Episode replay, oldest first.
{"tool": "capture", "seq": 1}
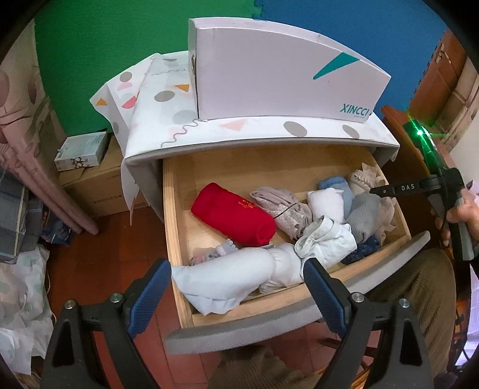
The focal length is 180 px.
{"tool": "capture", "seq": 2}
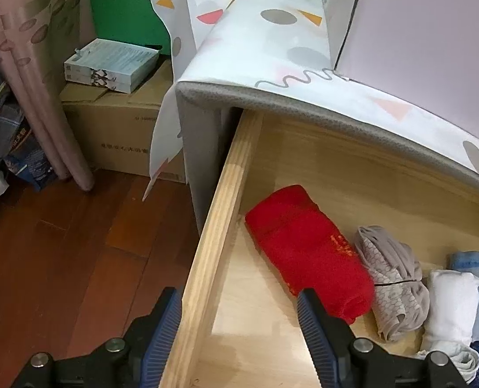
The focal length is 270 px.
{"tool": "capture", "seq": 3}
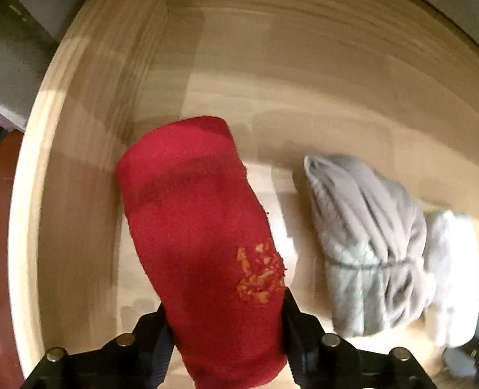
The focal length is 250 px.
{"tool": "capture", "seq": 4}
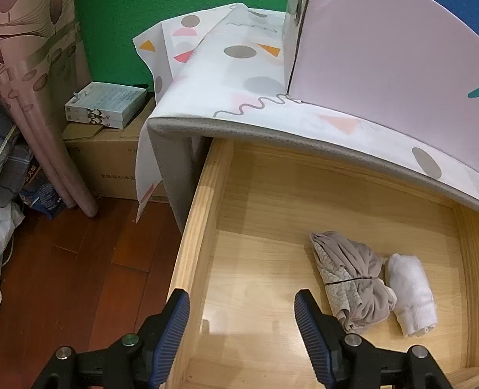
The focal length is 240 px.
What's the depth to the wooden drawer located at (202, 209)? From the viewpoint of this photo, the wooden drawer located at (202, 209) is 183 mm away.
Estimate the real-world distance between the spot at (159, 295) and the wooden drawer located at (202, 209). The distance separating the spot at (159, 295) and the wooden drawer located at (202, 209) is roughly 415 mm.
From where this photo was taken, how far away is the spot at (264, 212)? Along the camera's viewing axis, the spot at (264, 212) is 269 mm out.
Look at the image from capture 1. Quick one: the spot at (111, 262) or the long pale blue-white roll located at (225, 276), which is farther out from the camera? Of the long pale blue-white roll located at (225, 276) and the spot at (111, 262), the more remote from the camera is the spot at (111, 262).
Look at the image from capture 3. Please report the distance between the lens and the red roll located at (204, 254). The depth of the red roll located at (204, 254) is 81 mm.
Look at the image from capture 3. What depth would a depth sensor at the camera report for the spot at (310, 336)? The spot at (310, 336) sits 75 mm from the camera.
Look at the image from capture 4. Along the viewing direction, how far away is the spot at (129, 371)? From where the picture was taken, the spot at (129, 371) is about 50 mm away.
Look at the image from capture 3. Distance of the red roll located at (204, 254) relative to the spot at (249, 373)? Straight-line distance, the spot at (249, 373) to the red roll located at (204, 254): 53 mm.
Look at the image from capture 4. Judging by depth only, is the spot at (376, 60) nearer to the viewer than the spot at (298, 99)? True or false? True.
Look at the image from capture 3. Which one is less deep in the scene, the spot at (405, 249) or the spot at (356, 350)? Between the spot at (356, 350) and the spot at (405, 249), the nearer to the camera turns out to be the spot at (356, 350).
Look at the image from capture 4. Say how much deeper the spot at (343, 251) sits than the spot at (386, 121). The difference in camera distance, the spot at (343, 251) minus the spot at (386, 121), is 47 mm.
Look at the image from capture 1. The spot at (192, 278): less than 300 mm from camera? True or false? True.
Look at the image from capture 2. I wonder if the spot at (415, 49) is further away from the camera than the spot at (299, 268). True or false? False.
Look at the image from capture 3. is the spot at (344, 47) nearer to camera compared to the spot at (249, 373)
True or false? False.
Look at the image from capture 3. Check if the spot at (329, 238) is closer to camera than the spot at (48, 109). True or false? False.
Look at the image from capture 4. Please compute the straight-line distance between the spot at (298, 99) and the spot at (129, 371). Going straight from the spot at (298, 99) to the spot at (129, 371) covers 182 mm.
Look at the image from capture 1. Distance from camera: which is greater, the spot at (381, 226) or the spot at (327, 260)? Comparing the spot at (381, 226) with the spot at (327, 260), the object at greater depth is the spot at (381, 226).
